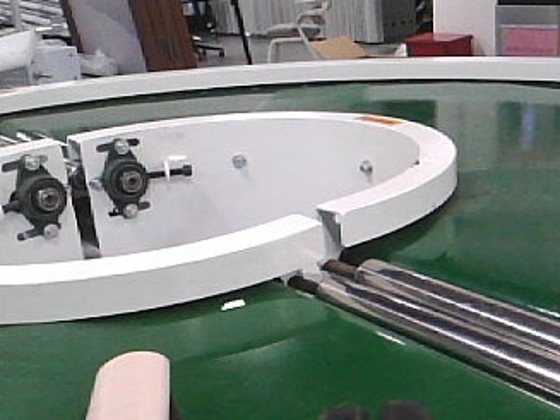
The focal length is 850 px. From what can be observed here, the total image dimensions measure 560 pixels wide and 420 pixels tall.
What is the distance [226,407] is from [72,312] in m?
0.186

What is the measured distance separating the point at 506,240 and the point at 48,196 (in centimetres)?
59.6

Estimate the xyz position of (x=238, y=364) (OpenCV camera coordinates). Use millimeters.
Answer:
(-27, 101, 555)

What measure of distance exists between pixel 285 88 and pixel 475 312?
1130 millimetres

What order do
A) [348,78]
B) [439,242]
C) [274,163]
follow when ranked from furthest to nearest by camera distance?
[348,78] → [274,163] → [439,242]

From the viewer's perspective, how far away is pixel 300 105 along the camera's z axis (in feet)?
4.924

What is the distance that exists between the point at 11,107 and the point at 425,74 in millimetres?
758

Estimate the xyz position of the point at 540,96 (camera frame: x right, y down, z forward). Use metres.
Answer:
(0.429, -0.187, 1.366)

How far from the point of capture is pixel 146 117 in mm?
1477

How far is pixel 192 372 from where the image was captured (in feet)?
1.808

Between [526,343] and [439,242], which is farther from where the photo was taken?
[439,242]

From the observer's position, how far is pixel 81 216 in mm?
1130

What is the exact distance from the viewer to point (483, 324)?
579 mm

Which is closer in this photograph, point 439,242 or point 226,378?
point 226,378

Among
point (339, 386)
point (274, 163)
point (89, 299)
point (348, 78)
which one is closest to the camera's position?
point (339, 386)

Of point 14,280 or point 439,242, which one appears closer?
point 14,280

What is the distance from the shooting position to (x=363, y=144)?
3.534 ft

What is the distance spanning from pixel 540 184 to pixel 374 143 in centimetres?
23.9

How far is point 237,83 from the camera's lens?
67.59 inches

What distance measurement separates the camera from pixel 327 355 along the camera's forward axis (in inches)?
21.82

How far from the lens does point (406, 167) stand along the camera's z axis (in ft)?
3.145

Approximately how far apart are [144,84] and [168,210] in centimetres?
57.8

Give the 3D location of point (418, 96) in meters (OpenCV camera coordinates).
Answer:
(0.243, -0.198, 1.466)
